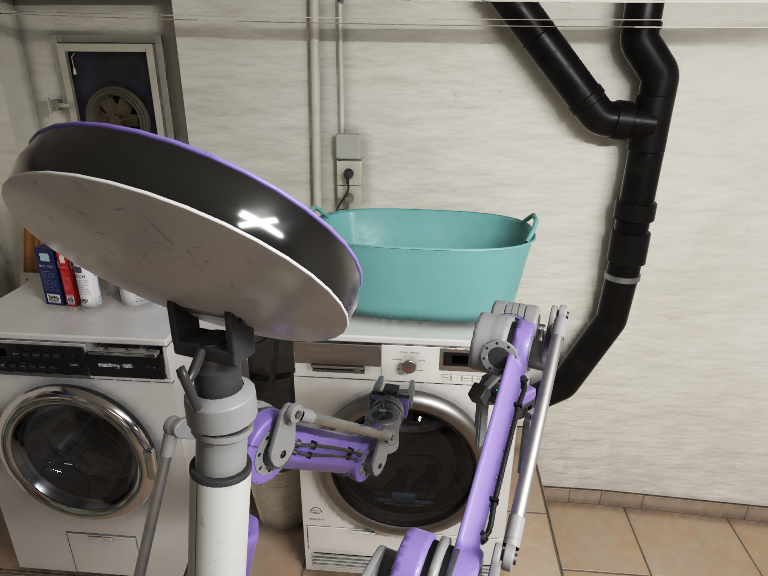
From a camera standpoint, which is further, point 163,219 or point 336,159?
point 336,159

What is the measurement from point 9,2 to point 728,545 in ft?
11.004

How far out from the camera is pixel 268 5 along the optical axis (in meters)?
1.824

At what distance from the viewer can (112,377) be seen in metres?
1.498

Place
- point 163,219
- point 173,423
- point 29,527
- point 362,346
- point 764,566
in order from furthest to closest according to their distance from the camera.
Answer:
point 764,566, point 29,527, point 362,346, point 173,423, point 163,219

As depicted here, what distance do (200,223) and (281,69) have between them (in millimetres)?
1744

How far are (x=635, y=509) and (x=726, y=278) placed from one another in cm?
106.3

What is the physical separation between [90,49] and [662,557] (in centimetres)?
283.3

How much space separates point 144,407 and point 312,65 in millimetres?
1161

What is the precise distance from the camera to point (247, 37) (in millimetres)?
1866

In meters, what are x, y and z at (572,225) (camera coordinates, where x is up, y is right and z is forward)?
(0.219, 0.661, 2.009)

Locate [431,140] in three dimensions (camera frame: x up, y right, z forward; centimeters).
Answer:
(49.9, 16.1, 194.0)

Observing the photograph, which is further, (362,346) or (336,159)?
(336,159)

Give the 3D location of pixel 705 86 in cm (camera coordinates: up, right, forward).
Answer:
(63.3, 100.9, 180.0)

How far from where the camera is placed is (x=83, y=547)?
5.748ft

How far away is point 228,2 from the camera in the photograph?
1831mm

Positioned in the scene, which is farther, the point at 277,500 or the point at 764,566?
the point at 764,566

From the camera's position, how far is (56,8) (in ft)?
6.643

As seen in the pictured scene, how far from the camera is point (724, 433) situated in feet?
7.372

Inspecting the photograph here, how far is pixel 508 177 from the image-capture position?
196.5cm

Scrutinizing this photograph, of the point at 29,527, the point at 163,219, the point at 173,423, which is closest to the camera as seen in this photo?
the point at 163,219

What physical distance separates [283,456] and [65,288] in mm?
1175

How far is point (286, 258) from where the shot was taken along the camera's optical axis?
327mm
